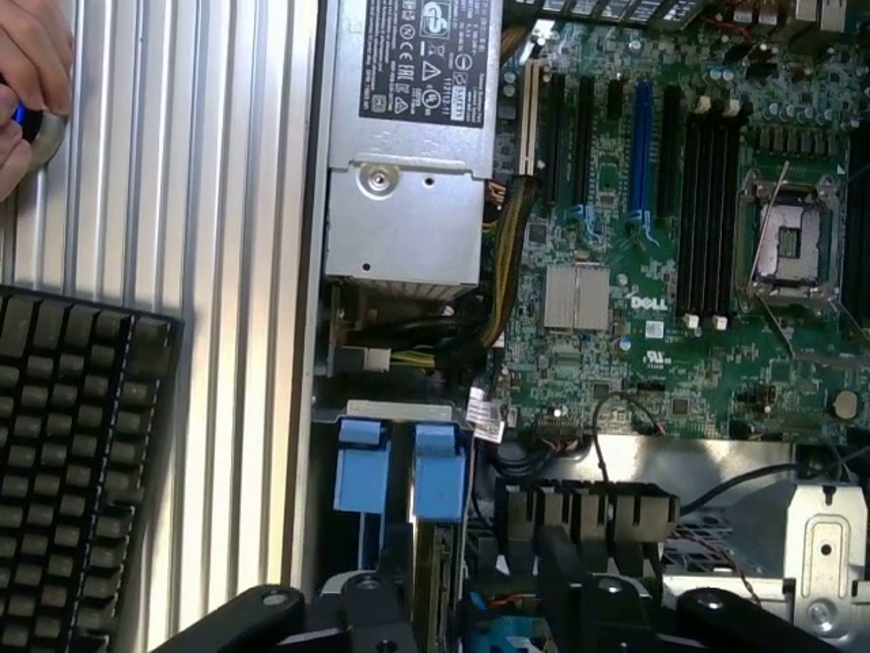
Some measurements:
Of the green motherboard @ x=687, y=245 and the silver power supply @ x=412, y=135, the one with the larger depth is the green motherboard.
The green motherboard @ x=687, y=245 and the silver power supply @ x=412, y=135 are twenty-four centimetres apart.
